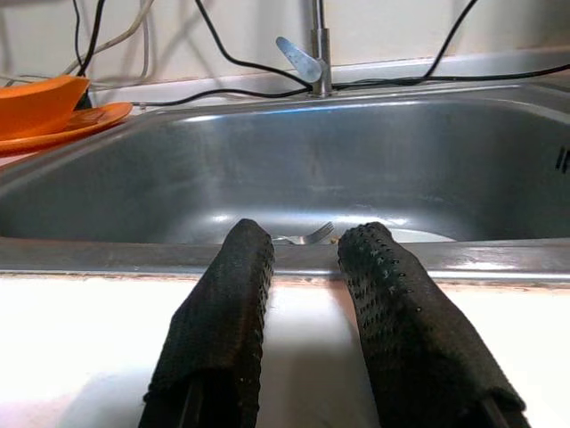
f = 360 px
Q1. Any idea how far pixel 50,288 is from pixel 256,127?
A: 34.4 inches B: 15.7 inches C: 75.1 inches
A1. B

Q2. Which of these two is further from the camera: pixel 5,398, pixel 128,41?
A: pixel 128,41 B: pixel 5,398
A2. A

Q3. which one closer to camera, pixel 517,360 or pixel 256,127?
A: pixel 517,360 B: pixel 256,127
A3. A

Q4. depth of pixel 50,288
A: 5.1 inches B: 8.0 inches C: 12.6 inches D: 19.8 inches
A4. A

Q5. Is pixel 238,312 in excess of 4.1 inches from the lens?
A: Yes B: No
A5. B

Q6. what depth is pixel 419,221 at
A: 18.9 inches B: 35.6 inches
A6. A

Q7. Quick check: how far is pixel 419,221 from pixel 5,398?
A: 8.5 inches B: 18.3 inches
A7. B

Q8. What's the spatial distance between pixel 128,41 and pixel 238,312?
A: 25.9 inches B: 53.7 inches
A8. A

